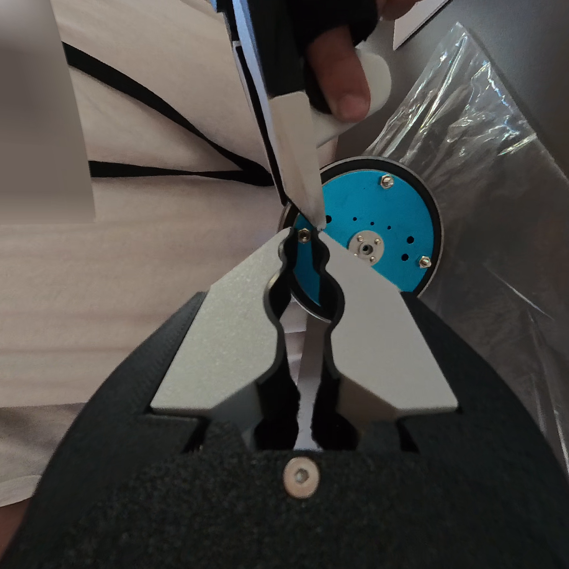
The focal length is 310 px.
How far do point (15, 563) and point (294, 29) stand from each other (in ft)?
0.490

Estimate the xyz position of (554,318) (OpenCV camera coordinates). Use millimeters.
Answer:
(113, 14, 121)

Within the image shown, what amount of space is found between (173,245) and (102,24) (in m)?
0.175

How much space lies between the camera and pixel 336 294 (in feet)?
0.316

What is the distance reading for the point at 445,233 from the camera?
17.2 centimetres

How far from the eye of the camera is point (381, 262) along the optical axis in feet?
0.548

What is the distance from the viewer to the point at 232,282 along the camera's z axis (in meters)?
0.101

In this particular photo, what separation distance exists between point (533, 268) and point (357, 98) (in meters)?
0.107

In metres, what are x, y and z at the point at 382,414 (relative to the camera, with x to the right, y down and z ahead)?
(0.021, 0.027, 0.064)

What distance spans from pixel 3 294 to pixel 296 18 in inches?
10.69

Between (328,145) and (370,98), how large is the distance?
0.578 feet

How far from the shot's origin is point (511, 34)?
0.465 feet

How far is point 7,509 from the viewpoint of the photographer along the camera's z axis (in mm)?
257

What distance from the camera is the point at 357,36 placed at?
114 millimetres

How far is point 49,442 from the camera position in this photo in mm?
277

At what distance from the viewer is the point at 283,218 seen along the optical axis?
159mm

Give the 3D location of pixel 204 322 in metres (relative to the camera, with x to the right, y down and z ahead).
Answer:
(-0.021, 0.010, 0.087)

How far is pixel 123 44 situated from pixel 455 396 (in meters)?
0.321
